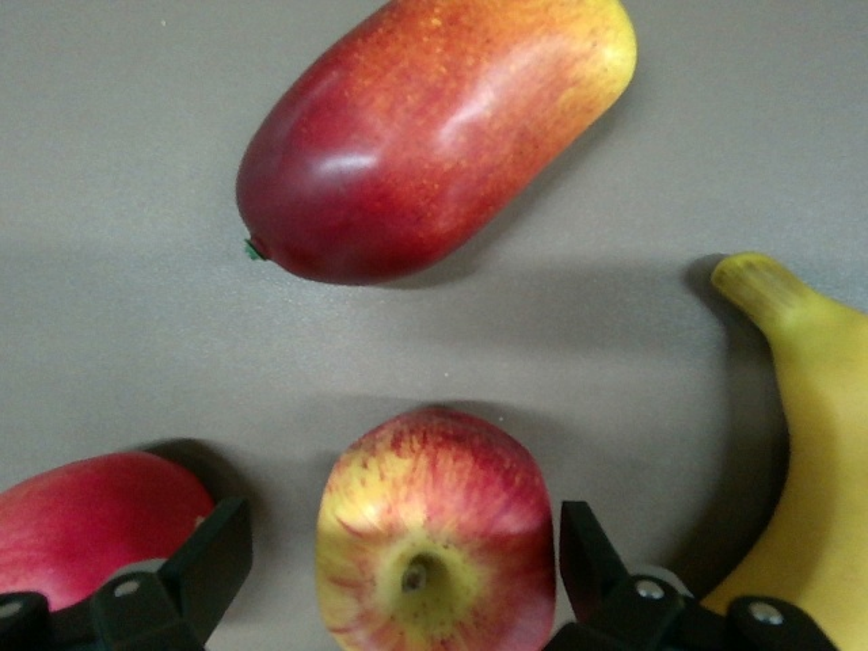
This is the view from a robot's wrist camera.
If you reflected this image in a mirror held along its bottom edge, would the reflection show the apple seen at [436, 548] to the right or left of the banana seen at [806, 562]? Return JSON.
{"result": "left"}
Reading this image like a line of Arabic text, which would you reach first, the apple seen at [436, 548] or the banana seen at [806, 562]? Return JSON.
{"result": "the banana"}
